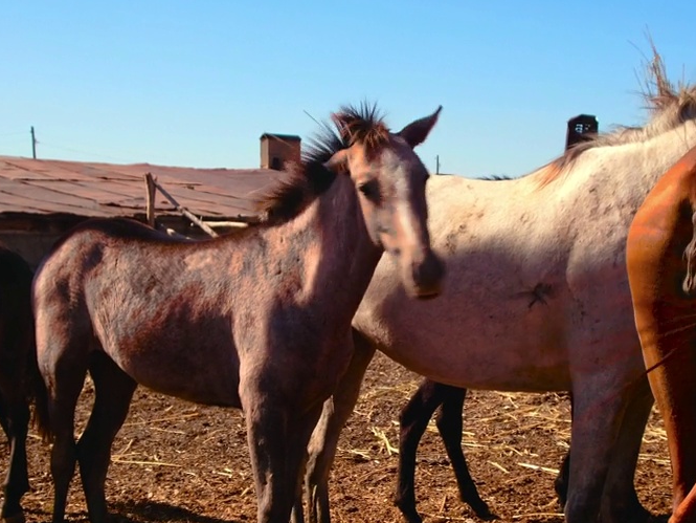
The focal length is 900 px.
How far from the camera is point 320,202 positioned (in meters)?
3.75

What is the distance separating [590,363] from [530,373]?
0.42 meters

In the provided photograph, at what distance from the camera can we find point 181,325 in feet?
12.9

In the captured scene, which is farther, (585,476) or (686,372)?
(585,476)

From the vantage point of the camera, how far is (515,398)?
8.67 metres

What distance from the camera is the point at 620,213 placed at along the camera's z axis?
3740mm

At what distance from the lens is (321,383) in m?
3.63

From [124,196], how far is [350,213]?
1207cm

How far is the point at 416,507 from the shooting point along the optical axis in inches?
211

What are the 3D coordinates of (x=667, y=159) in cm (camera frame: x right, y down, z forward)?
(135, -43, 379)

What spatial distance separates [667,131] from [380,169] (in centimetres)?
136

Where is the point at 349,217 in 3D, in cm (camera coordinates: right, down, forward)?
(1, -17, 362)

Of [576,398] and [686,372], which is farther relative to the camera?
[576,398]

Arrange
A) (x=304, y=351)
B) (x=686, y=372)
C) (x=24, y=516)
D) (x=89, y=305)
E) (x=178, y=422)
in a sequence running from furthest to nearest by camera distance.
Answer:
(x=178, y=422)
(x=24, y=516)
(x=89, y=305)
(x=304, y=351)
(x=686, y=372)

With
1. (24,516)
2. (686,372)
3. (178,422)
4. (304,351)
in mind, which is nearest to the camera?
(686,372)

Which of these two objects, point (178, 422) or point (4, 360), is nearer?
point (4, 360)

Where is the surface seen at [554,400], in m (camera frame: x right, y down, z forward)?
(1.97, 1.33, 8.49)

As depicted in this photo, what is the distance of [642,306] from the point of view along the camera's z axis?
274 centimetres

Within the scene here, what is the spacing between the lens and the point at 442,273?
3201 mm

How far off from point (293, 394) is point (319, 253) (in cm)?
58

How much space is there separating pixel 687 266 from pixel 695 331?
19 centimetres

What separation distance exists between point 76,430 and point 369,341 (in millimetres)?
4497

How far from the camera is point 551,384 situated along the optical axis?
13.3 ft
